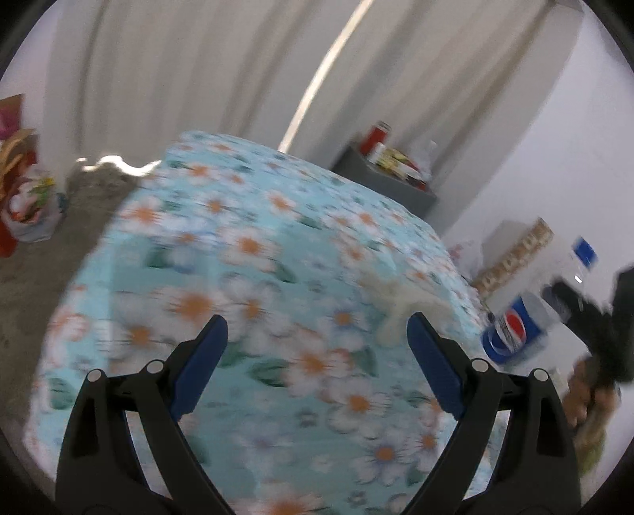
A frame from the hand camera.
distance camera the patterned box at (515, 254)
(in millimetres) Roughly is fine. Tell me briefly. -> Roughly 1234 millimetres from the viewpoint.
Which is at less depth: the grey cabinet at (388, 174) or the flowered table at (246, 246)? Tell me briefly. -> It's the flowered table.
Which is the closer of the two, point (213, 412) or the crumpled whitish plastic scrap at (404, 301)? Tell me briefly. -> Point (213, 412) is nearer the lens.
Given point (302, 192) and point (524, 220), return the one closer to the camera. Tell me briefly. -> It's point (302, 192).
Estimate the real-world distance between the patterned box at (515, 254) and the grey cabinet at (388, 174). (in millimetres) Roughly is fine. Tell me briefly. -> About 1057 millimetres apart.
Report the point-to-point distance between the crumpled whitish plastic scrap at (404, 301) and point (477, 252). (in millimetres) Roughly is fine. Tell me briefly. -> The distance is about 1609 millimetres.
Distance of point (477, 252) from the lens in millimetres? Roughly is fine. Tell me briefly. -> The camera is 1472 millimetres from point (477, 252).
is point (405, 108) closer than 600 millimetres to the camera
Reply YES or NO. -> NO
